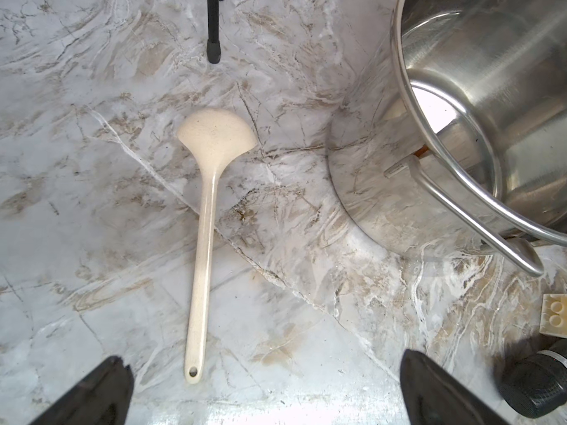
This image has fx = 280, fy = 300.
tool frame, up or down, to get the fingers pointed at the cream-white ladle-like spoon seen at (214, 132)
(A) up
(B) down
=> A
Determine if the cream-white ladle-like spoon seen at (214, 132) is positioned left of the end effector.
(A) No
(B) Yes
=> B
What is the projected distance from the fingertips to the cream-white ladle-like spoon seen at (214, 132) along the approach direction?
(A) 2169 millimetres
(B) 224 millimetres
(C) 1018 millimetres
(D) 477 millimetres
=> B
